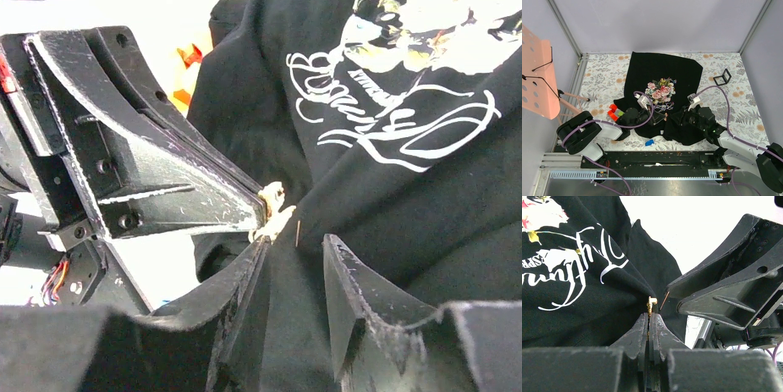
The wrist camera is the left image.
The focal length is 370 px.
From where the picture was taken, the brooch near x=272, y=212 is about 169 mm away.
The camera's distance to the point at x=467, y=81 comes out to 214 mm.
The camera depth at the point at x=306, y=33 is 335 mm.
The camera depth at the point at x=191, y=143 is 180 mm.
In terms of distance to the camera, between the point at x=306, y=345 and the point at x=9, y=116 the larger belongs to the point at x=306, y=345.
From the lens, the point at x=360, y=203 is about 233 mm away.
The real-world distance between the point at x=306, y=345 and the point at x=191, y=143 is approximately 147 mm.
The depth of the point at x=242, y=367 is 78 mm.
